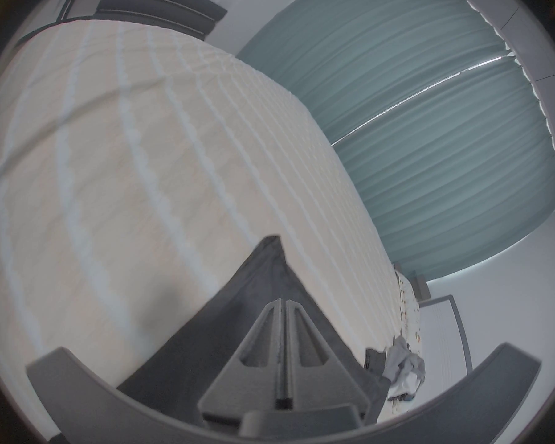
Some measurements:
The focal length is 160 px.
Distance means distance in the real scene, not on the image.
Distance, the spot at (358, 209) to the spot at (369, 157)? No need to be exact. Reply in plain English.
Answer: Best guess: 664 mm.
Depth estimate for the spot at (426, 254), please. No need to be exact. Reply in plain English.
Answer: About 1119 mm.
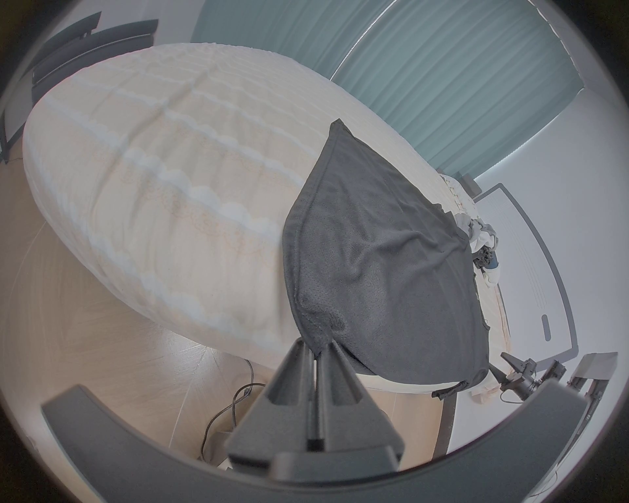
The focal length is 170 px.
Distance, the spot at (267, 230) to the spot at (409, 339)? No need to be exact. Reply in plain English.
Answer: Best guess: 184 mm.
Depth estimate for the spot at (382, 205), please. No need to be exact. Reply in plain English.
Answer: About 228 mm.
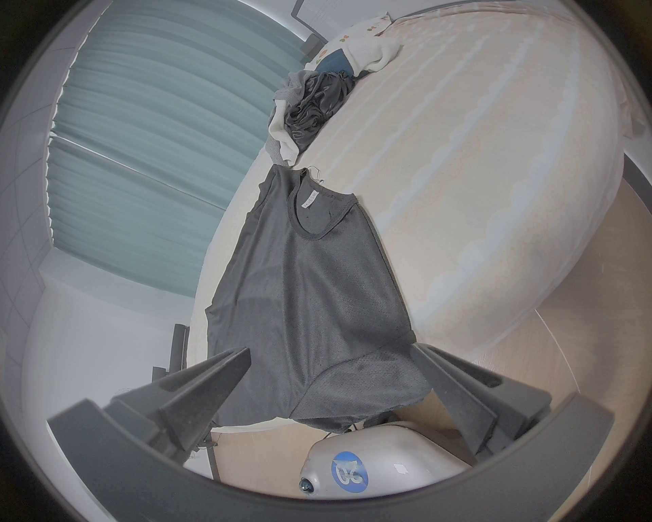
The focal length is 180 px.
Distance, the spot at (171, 223) to the spot at (192, 149)? No need to be exact. Reply in plain English.
Answer: Best guess: 804 mm.
Depth estimate for the spot at (273, 413), please. No need to be exact. Reply in plain English.
Answer: About 177 mm.
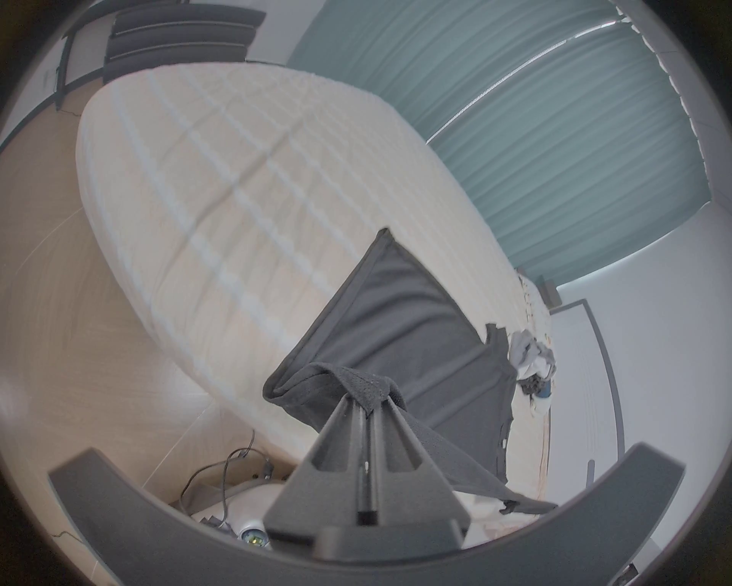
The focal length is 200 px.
Distance, the spot at (404, 214) to the spot at (305, 276)? No need to be exact. Reply in plain English.
Answer: Best guess: 297 mm.
Depth estimate for the spot at (305, 276), please. No need to be exact. Reply in plain English.
Answer: About 220 mm.
